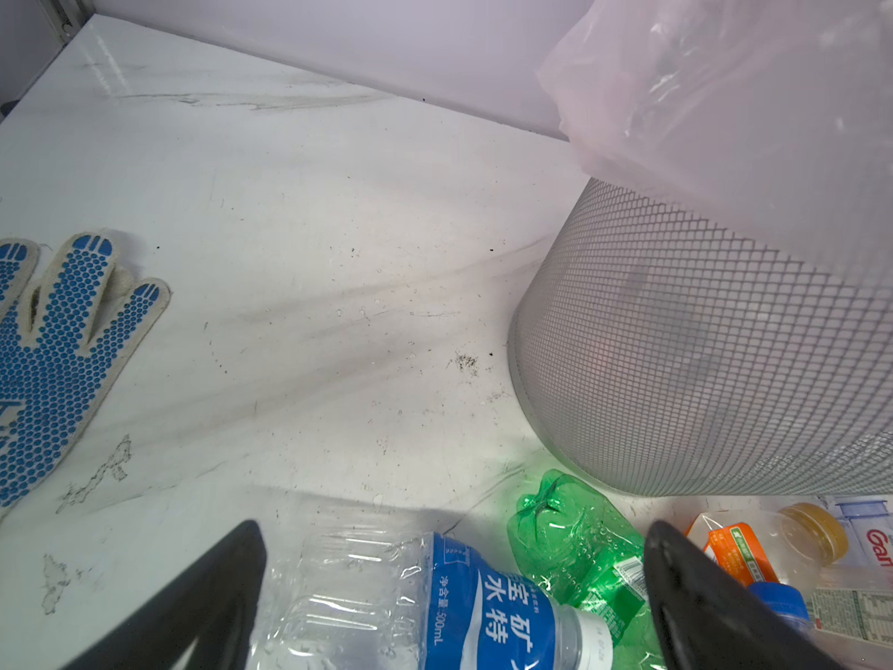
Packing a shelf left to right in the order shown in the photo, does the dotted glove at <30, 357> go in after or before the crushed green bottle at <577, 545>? before
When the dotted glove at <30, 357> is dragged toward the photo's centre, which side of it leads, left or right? right
